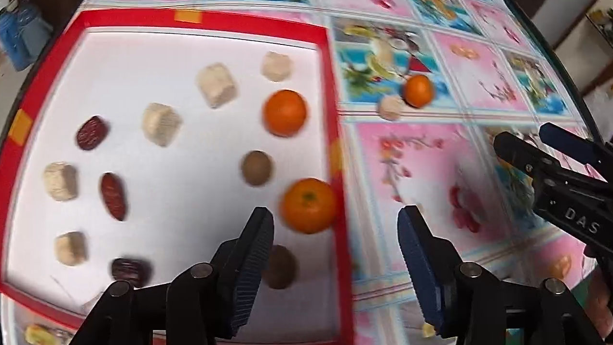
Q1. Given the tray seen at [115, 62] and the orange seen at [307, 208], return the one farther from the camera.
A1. tray

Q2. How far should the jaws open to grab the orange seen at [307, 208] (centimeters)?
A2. 3.3

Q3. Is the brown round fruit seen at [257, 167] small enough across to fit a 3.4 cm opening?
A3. yes

